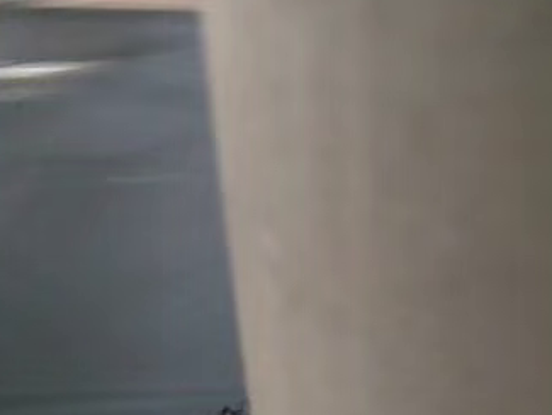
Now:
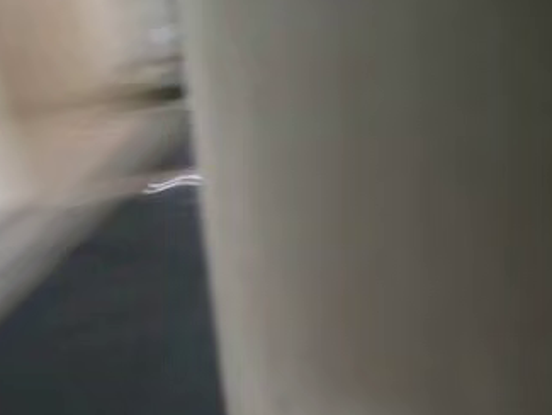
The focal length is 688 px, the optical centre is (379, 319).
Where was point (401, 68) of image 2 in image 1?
out of view
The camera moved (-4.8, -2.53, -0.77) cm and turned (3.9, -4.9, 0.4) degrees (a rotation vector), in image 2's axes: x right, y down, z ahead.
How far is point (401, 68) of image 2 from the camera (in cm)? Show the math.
Same point in image 1: out of view, so can't triangulate
Depth by eye ≈ 4.0 cm
